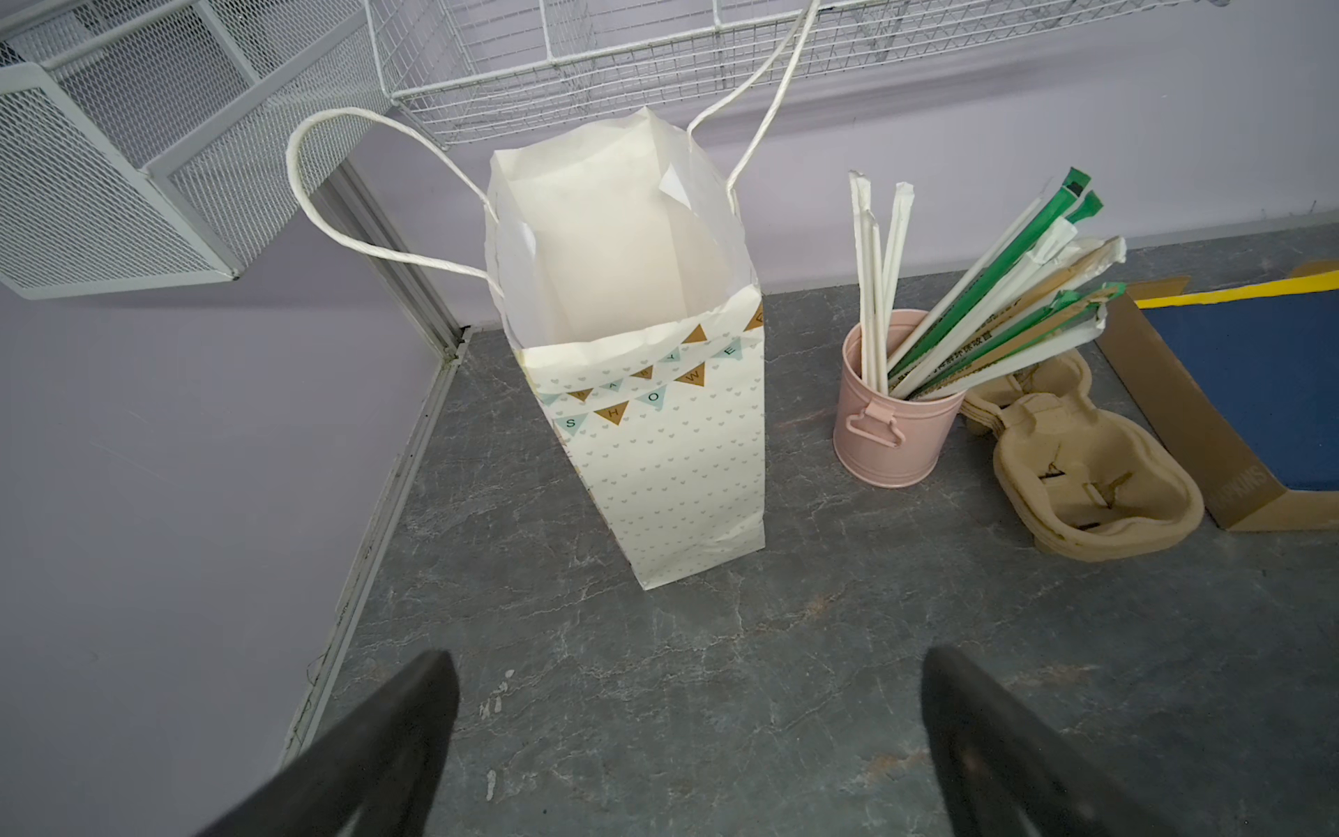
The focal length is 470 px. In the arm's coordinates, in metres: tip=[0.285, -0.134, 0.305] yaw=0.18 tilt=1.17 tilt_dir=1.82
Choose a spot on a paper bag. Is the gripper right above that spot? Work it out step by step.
Paper bag: at (653, 448)
Spot straight below the gripper: (739, 790)
Gap right in the picture ≈ -0.028 m
Gap up in the picture ≈ 0.138 m
Picture right, in the arm's axes = (cos(yaw), sin(yaw)) = (cos(0.18), sin(0.18)) = (0.984, 0.179)
Picture up, in the arm's axes = (-sin(yaw), cos(yaw)) = (-0.179, 0.984)
Move = gap right * picture right + gap up * picture up = -0.028 * (0.984, 0.179) + 0.138 * (-0.179, 0.984) = (-0.052, 0.131) m
Target = tip + move = (0.285, -0.134) + (-0.052, 0.131) = (0.233, -0.003) m
Distance to move = sqrt((-0.052)^2 + 0.131^2) = 0.141 m
Lined up (within 0.02 m)? 0.141 >= 0.02, so no
